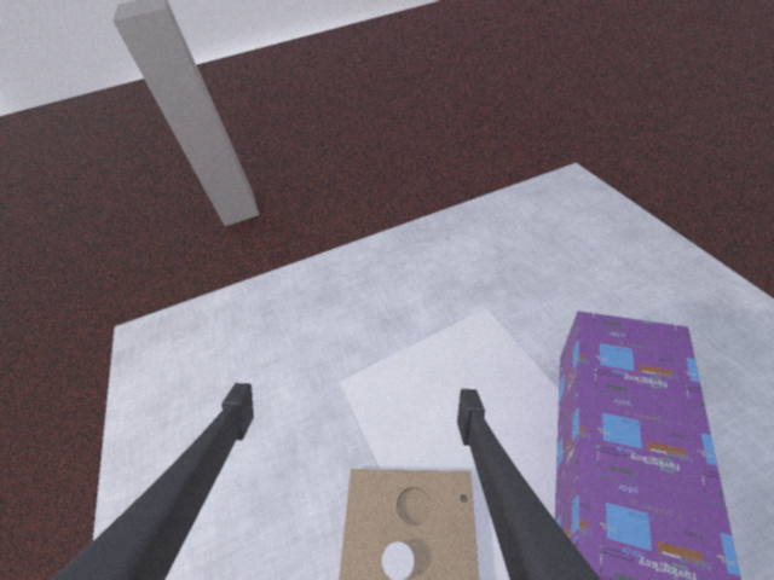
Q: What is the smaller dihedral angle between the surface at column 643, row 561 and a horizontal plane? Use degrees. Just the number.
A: 0
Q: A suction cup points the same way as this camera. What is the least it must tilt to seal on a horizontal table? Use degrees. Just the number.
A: 42
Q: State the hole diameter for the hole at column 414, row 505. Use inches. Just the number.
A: 1.3
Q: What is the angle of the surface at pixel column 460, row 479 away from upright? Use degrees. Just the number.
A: 90
